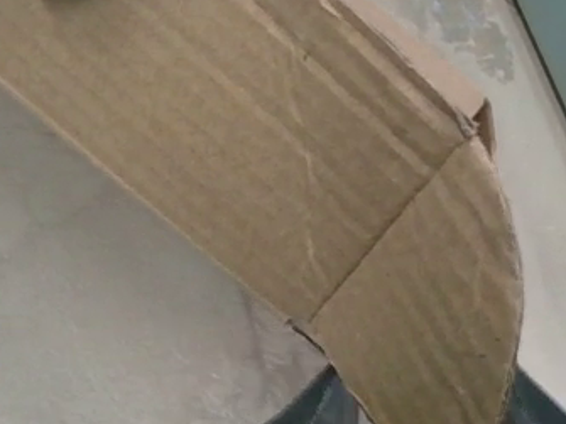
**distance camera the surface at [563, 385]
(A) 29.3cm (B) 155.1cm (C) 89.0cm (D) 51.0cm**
A

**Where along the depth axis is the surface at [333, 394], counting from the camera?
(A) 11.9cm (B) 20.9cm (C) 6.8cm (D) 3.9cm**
A

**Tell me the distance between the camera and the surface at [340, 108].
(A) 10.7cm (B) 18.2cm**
A

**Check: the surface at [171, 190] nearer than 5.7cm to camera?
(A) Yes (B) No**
B

